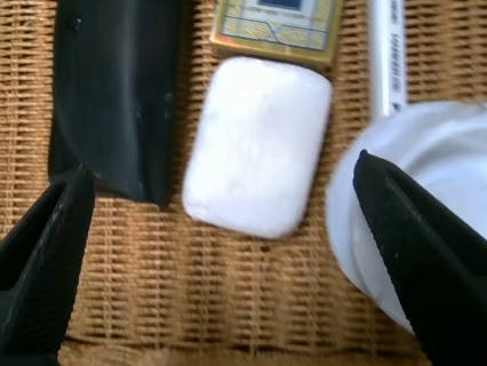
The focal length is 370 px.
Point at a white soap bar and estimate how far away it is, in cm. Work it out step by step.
Location: (250, 173)
Edges: (235, 230), (279, 63)
Size in pixels = sqrt((279 - 235)**2 + (230 - 63)**2) = 173 px
Actual size ~ 8.7 cm
Depth = focal length * actual size / size in pixels = 370 * 8.7 / 173 = 18.6 cm
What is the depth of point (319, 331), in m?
0.194
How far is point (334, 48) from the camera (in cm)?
18.6
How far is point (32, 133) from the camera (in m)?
0.220
